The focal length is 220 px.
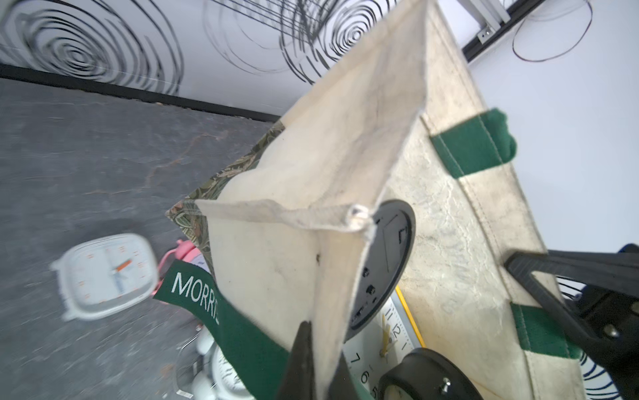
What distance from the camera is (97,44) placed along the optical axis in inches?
14.55

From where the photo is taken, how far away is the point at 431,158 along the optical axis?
0.163 m

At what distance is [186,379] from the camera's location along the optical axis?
12.84 inches

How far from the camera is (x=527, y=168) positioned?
51.3 cm

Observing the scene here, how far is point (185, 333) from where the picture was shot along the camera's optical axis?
34.3 centimetres

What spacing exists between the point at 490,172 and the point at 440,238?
7.7cm

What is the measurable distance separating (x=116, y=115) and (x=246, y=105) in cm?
25.8

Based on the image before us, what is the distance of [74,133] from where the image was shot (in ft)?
1.150

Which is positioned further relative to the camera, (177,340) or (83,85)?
(83,85)

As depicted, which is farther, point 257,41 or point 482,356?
point 257,41

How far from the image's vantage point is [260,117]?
577 mm

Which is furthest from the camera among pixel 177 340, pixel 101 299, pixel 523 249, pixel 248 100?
pixel 248 100

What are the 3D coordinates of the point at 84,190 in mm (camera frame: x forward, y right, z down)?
(334, -350, -17)

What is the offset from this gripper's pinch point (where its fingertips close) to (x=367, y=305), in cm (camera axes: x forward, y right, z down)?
(9.7, 4.3, 3.2)

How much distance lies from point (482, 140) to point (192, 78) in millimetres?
530

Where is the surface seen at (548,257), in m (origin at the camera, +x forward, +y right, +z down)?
(0.170, 0.177, 0.039)

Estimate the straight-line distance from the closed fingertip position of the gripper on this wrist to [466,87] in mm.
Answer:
143

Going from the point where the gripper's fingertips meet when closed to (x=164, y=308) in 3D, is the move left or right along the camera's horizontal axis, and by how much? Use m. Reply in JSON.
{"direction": "left", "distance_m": 0.233}

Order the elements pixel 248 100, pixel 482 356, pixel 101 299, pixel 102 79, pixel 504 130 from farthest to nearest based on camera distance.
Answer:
pixel 248 100 > pixel 102 79 > pixel 101 299 > pixel 482 356 > pixel 504 130

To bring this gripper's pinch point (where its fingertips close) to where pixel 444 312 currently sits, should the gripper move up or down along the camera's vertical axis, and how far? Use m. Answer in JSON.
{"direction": "down", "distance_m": 0.064}

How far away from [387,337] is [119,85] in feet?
1.975

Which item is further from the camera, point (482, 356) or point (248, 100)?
point (248, 100)

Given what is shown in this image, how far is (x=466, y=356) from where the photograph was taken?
0.805 feet

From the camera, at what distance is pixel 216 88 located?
0.503 meters

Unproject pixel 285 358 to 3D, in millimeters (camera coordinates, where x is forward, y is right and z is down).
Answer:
(108, -15, 70)

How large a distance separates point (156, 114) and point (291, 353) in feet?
1.665
